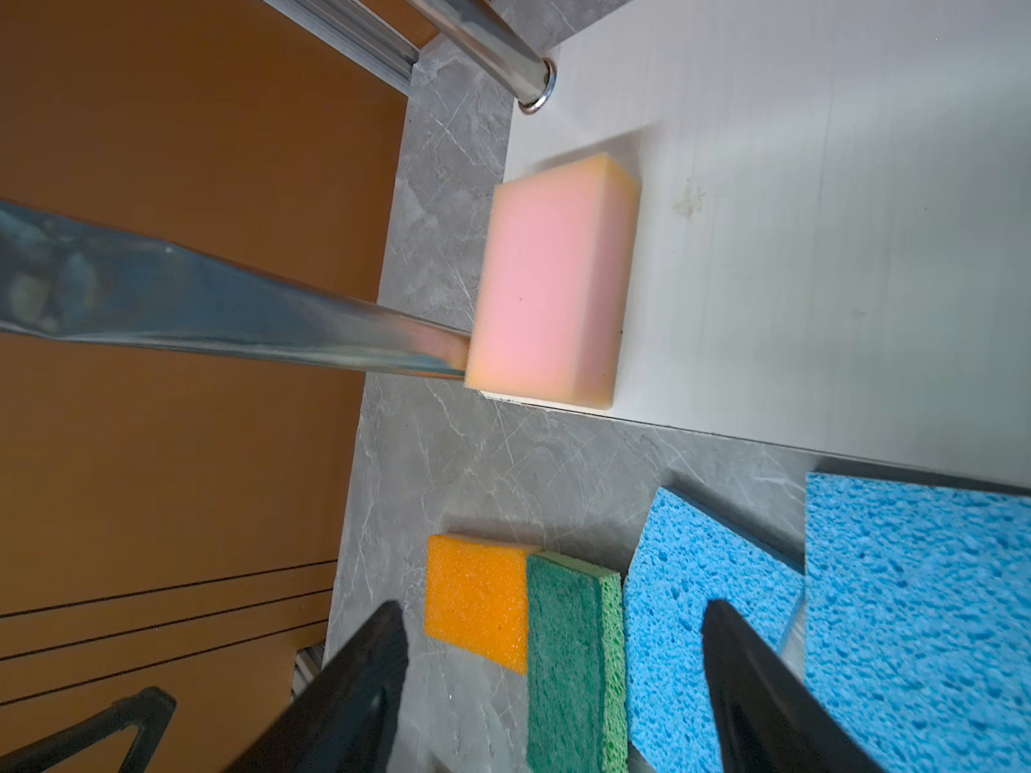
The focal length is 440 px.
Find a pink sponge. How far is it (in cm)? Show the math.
Pixel: (556, 272)
Edge pixels: (537, 399), (572, 163)
Size in the image = sqrt((572 - 537)**2 + (399 - 163)**2) = 239 px
Actual size ~ 9.9 cm
Depth = focal length * actual size / size in the image = 440 * 9.9 / 239 = 18.2 cm
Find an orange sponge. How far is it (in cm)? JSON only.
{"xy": [474, 572], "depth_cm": 31.3}
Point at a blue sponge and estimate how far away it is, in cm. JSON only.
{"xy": [947, 583], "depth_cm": 15.3}
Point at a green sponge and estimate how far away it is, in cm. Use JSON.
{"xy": [577, 661], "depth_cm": 23.1}
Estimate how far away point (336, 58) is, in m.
0.53
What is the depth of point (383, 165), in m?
0.57
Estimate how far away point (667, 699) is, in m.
0.21
